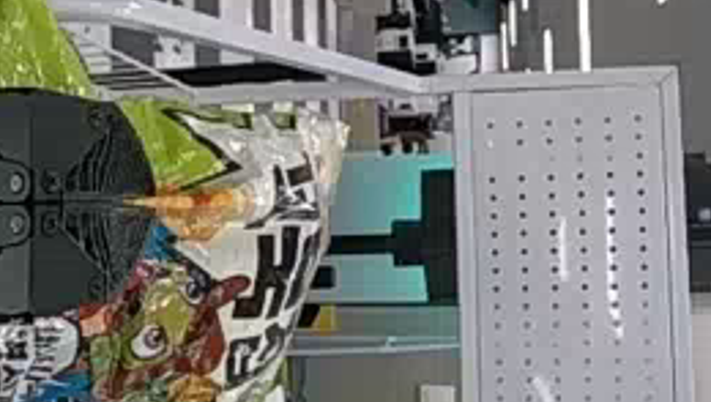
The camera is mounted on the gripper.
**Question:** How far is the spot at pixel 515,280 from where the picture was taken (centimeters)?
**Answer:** Somewhere near 53.9 cm.

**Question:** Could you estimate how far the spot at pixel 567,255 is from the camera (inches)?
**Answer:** I'd estimate 21.1 in.

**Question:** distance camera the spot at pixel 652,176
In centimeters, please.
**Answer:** That's 52.8 cm.

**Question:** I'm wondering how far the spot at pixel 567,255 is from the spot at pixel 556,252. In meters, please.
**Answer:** approx 0.010 m

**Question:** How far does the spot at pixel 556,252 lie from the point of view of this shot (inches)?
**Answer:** It's about 21.2 in away.

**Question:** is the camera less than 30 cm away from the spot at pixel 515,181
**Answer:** No.

